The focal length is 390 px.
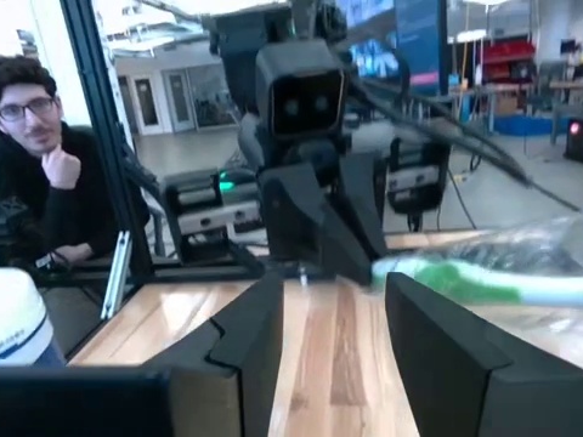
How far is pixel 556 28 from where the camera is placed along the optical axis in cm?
463.0

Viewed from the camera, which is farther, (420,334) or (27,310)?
(27,310)

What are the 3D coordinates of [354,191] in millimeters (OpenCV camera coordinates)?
(35, -15, 218)

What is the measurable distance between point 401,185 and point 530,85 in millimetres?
5808

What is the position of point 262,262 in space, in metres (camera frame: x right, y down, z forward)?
(-0.051, 0.080, 0.710)

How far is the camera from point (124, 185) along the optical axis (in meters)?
0.678

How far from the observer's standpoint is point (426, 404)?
79mm

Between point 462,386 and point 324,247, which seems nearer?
point 462,386

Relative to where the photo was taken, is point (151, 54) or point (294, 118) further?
point (151, 54)

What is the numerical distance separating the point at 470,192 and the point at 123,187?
3.529m

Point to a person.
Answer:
[24,115]

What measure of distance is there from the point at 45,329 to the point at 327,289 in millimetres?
430

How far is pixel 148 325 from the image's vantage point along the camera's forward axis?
0.600 m

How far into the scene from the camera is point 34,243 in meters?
0.755

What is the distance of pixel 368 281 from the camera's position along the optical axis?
17.9 cm

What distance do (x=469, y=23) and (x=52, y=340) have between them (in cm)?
591.7

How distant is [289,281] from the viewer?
69.2cm

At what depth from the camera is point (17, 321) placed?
270 mm
